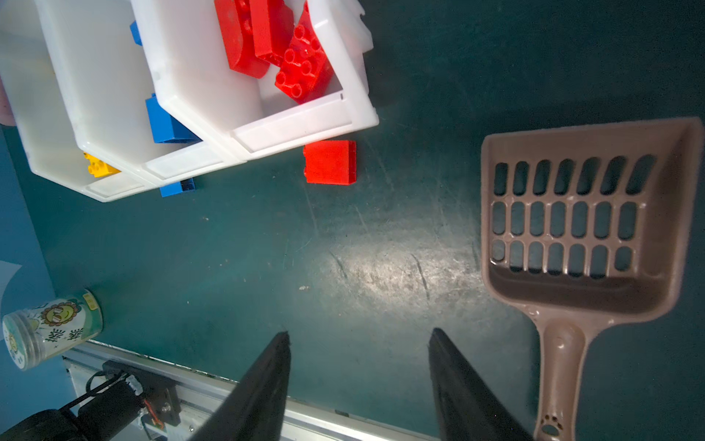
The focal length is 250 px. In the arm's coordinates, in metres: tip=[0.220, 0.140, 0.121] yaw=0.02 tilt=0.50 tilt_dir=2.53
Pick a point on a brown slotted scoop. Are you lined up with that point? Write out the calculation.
Brown slotted scoop: pixel (588, 192)
Where the gripper would land: (408, 247)
Gap right in the picture ≈ 0.104 m
Gap up in the picture ≈ 0.046 m
Picture right, in the arm's axes = (cos(yaw), sin(yaw)) = (cos(0.02), sin(0.02)) = (1.000, 0.020)
Picture up, in the arm's axes = (-sin(yaw), cos(yaw)) = (-0.020, 1.000)
Move = gap right × picture right + gap up × picture up = 0.104 × (1.000, 0.020) + 0.046 × (-0.020, 1.000) = (0.103, 0.048) m
Target = tip + move = (0.220, 0.140) + (0.103, 0.048) = (0.323, 0.188) m
Length of the move = √(0.103² + 0.048²) = 0.114 m
Lined up (within 0.02 m)? 0.114 ≥ 0.02, so no
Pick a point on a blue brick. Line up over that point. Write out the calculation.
Blue brick: pixel (170, 131)
Where the gripper would land: (408, 247)
Gap right in the picture ≈ -0.216 m
Gap up in the picture ≈ 0.088 m
Picture right, in the arm's axes = (cos(yaw), sin(yaw)) = (cos(0.02), sin(0.02)) = (1.000, 0.020)
Picture up, in the arm's axes = (-sin(yaw), cos(yaw)) = (-0.020, 1.000)
Move = gap right × picture right + gap up × picture up = -0.216 × (1.000, 0.020) + 0.088 × (-0.020, 1.000) = (-0.218, 0.084) m
Target = tip + move = (0.220, 0.140) + (-0.218, 0.084) = (0.002, 0.224) m
Length of the move = √((-0.218)² + 0.084²) = 0.234 m
Lined up already (within 0.02 m)? 0.234 ≥ 0.02, so no
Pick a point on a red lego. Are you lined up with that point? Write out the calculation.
Red lego: pixel (331, 157)
Where the gripper would land: (408, 247)
Gap right in the picture ≈ -0.059 m
Gap up in the picture ≈ 0.065 m
Picture right, in the arm's axes = (cos(yaw), sin(yaw)) = (cos(0.02), sin(0.02)) = (1.000, 0.020)
Picture up, in the arm's axes = (-sin(yaw), cos(yaw)) = (-0.020, 1.000)
Move = gap right × picture right + gap up × picture up = -0.059 × (1.000, 0.020) + 0.065 × (-0.020, 1.000) = (-0.060, 0.064) m
Target = tip + move = (0.220, 0.140) + (-0.060, 0.064) = (0.160, 0.204) m
Length of the move = √((-0.060)² + 0.064²) = 0.088 m
Lined up (within 0.02 m)? 0.088 ≥ 0.02, so no
